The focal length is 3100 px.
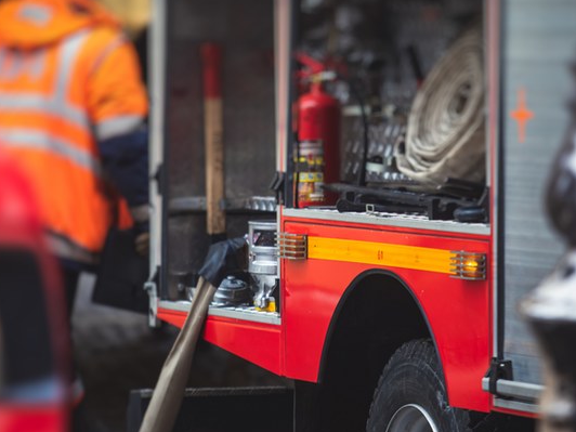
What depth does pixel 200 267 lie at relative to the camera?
38.5ft

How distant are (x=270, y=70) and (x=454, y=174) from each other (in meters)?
2.87

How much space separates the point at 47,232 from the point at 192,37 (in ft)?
3.12

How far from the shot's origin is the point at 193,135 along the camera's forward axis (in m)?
12.0

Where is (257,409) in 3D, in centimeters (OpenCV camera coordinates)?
(-11, 67, 1077)

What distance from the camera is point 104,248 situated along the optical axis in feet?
39.5

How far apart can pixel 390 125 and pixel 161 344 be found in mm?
7490

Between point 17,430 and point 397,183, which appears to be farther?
point 397,183

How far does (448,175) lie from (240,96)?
106 inches

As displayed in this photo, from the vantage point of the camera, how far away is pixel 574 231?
667cm

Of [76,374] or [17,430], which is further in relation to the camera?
[76,374]

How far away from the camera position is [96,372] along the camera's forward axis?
17.2 m

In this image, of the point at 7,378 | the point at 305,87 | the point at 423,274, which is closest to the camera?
the point at 7,378

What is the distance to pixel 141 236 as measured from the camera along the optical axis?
12.0 meters

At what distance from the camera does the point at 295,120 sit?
10380 millimetres

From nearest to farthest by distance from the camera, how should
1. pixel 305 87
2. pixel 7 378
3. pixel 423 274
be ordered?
pixel 7 378, pixel 423 274, pixel 305 87

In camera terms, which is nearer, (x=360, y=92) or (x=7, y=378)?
(x=7, y=378)

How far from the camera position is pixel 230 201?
12127 mm

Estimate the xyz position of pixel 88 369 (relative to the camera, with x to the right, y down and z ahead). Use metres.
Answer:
(-1.12, 0.86, 17.37)

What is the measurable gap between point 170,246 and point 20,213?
6420 millimetres

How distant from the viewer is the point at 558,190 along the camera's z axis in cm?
672

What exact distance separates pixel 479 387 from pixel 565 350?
1.99 metres

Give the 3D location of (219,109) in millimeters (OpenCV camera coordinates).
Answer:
(-269, -414, 12099)
